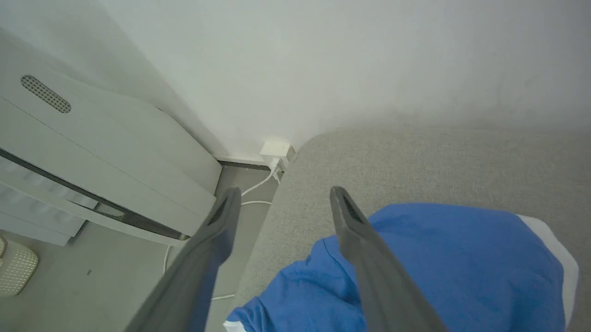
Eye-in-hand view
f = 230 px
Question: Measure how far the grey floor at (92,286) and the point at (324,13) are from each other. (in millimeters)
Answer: 1188 mm

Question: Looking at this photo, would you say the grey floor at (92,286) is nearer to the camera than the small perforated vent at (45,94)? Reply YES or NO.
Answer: NO

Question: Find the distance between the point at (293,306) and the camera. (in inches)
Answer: 7.4 in

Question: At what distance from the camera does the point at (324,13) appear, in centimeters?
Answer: 35.2 cm

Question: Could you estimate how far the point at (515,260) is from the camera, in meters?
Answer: 0.164 m

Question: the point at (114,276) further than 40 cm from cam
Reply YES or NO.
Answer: YES

